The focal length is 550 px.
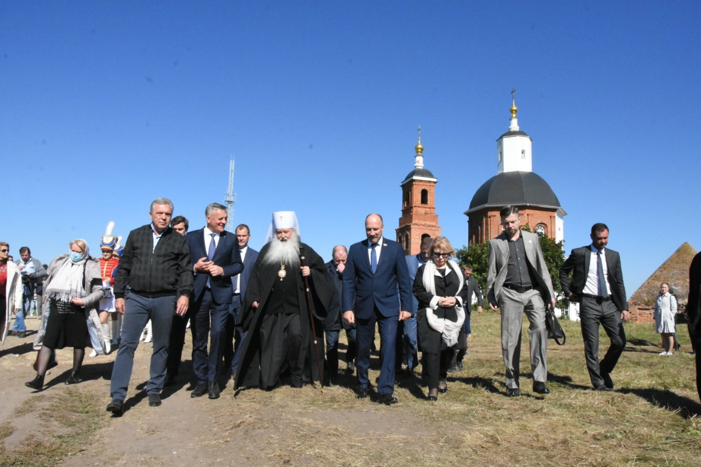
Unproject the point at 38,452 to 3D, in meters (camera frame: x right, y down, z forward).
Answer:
(-2.49, 1.75, 4.36)

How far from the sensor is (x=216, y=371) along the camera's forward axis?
22.0ft

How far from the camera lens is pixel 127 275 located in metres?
6.05

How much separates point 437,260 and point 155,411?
3.62 meters

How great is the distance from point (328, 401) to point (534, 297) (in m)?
2.76

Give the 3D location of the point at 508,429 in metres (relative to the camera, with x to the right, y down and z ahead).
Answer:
(1.40, 1.74, 4.84)

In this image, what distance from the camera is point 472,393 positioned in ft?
21.9

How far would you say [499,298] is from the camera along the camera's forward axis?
6715 mm

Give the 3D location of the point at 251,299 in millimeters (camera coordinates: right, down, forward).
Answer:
(-1279, 857, 7062)

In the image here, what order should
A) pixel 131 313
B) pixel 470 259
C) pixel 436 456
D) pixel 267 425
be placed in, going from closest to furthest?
pixel 436 456 → pixel 267 425 → pixel 131 313 → pixel 470 259

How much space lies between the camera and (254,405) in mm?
5938

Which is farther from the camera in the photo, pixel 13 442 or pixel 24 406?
pixel 24 406

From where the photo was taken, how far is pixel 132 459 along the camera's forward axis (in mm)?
4227

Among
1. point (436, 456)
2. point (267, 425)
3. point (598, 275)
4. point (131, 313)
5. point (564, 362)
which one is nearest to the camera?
point (436, 456)

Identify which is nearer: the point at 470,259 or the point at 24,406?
the point at 24,406

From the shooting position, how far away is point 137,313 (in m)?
5.88

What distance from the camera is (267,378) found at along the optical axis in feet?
22.6

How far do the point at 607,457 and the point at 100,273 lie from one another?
21.0 ft

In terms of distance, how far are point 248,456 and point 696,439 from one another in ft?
12.2

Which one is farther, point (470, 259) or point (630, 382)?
point (470, 259)

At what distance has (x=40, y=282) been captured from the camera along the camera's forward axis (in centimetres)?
1493

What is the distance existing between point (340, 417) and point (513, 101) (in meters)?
70.5

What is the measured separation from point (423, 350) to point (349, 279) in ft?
4.07
